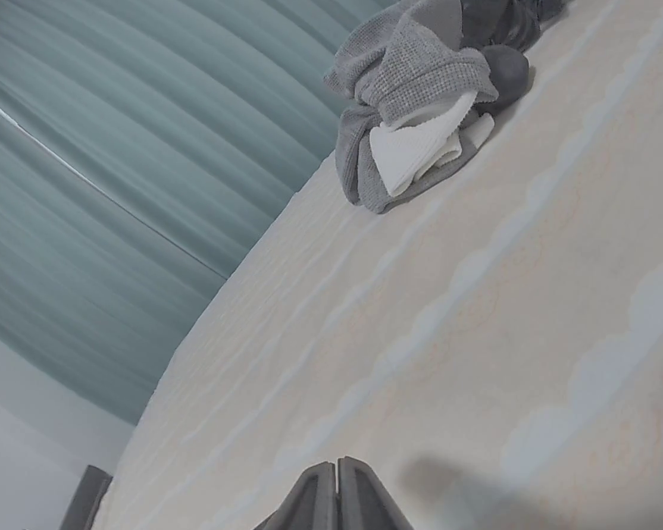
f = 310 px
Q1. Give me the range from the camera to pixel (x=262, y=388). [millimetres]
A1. 246 millimeters.

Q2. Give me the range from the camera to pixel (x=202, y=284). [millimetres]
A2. 1628 millimeters.

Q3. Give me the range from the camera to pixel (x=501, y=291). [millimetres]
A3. 117 millimeters.

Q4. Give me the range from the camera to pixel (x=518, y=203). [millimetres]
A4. 141 millimeters.

